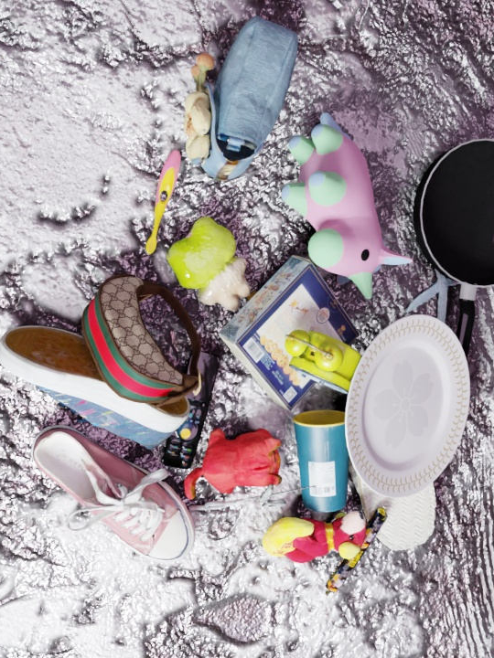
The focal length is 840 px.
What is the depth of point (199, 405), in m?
1.056
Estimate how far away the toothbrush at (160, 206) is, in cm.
104.1
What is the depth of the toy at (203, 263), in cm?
105.5
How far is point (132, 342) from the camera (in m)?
0.964
